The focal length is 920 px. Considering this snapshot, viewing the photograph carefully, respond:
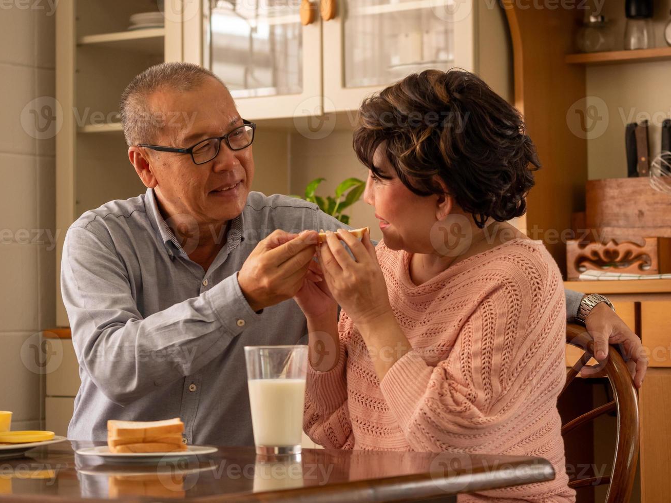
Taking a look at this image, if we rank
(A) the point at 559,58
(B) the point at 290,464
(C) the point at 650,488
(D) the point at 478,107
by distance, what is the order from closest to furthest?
(B) the point at 290,464 → (D) the point at 478,107 → (C) the point at 650,488 → (A) the point at 559,58

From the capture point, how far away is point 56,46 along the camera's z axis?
3.22 metres

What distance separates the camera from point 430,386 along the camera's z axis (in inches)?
46.0

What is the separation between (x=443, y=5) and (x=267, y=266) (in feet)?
4.97

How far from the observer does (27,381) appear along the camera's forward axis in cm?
320

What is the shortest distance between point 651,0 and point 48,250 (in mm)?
2177

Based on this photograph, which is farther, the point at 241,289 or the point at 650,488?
the point at 650,488

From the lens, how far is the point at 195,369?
138cm

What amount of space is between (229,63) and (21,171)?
0.85m

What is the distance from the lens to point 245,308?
53.1 inches

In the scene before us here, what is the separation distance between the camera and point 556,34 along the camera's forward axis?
2.82m

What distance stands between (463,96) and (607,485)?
6.47 feet

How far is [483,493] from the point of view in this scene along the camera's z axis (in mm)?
1198

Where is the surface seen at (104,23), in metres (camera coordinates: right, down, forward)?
(-0.82, -0.81, 3.29)

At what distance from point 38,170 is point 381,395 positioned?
2.24 metres

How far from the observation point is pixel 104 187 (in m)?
3.28

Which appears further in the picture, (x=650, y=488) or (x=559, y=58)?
(x=559, y=58)

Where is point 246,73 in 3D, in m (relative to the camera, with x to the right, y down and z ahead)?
(-0.29, -0.57, 2.93)

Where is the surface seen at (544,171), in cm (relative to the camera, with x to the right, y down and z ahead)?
(62, -24, 270)

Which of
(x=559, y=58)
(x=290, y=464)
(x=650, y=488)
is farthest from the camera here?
(x=559, y=58)

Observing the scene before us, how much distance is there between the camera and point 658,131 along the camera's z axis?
2.83 metres

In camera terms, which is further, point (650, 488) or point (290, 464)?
point (650, 488)

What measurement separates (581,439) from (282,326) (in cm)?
157
